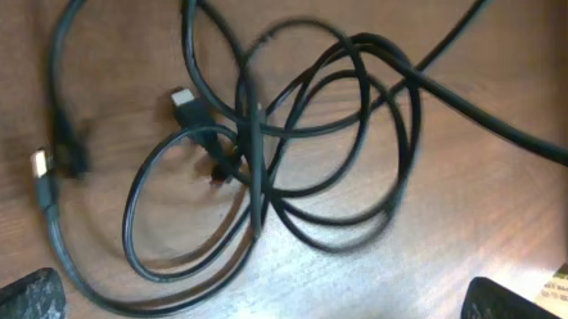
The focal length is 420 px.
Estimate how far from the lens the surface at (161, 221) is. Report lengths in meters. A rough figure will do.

0.28m.

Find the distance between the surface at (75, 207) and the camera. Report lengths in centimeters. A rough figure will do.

24cm.

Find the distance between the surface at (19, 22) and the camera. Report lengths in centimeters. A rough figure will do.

22cm.

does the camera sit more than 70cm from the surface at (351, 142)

No.

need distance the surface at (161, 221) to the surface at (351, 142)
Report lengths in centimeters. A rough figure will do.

20cm.

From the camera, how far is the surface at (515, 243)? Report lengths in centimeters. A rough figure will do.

68cm.

